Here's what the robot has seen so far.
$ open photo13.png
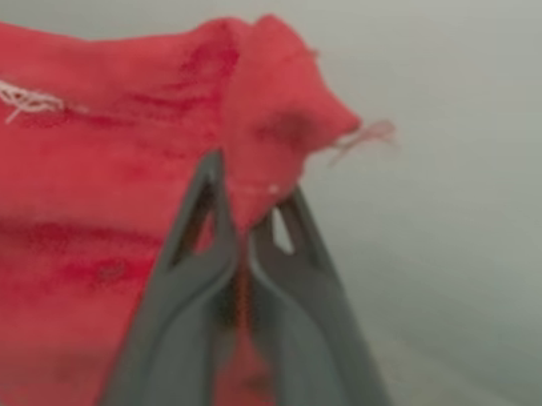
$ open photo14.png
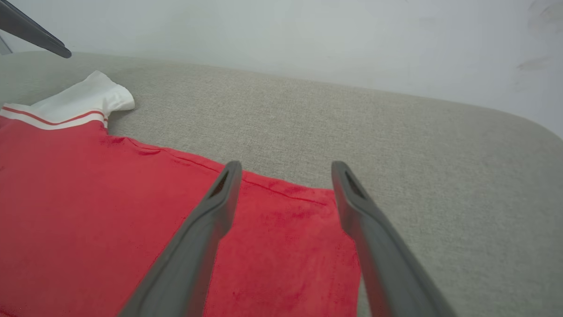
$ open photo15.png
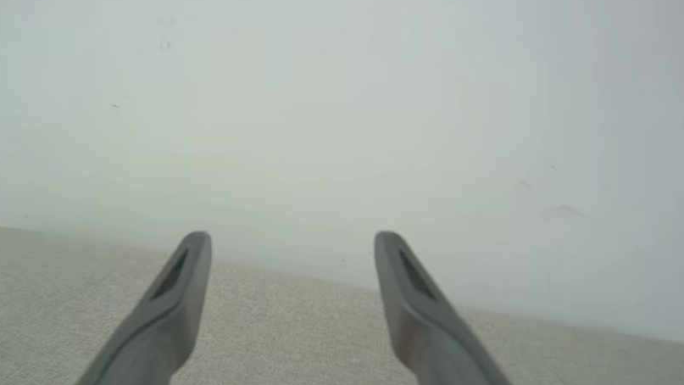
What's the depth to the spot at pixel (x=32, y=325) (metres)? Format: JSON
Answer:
{"value_m": 0.339}
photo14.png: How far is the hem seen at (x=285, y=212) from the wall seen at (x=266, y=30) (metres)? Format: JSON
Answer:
{"value_m": 0.429}
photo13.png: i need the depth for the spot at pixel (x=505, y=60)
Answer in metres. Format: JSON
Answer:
{"value_m": 0.325}
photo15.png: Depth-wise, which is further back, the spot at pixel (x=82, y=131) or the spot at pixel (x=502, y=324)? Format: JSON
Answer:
{"value": "spot at pixel (x=82, y=131)"}
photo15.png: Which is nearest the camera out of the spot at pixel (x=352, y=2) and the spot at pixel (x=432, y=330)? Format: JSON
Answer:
{"value": "spot at pixel (x=432, y=330)"}
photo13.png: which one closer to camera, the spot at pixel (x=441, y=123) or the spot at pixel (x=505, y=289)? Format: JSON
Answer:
{"value": "spot at pixel (x=441, y=123)"}
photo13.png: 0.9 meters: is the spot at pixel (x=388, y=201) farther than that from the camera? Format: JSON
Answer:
{"value": false}
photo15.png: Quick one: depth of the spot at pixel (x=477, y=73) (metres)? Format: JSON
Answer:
{"value_m": 0.517}
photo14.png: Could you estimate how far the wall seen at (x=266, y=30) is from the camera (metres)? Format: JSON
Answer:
{"value_m": 0.476}
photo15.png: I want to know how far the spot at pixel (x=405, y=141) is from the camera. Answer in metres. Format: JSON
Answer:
{"value_m": 0.558}
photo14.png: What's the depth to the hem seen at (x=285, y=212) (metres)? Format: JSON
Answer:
{"value_m": 0.187}
